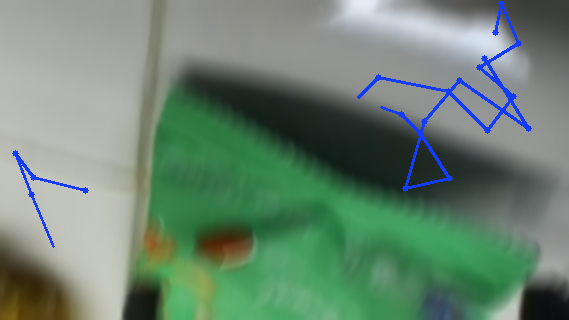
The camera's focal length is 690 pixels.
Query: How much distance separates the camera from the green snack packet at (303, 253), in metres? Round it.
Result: 0.15 m
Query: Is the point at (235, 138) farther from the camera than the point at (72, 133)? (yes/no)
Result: no
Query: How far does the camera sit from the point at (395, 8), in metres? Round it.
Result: 0.14 m
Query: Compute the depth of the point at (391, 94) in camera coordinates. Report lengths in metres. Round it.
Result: 0.15 m
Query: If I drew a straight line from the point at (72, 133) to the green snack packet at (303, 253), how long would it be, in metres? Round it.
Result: 0.07 m
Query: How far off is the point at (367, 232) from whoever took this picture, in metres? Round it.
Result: 0.15 m
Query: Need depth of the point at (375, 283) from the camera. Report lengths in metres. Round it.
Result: 0.15 m
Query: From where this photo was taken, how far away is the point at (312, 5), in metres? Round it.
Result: 0.14 m
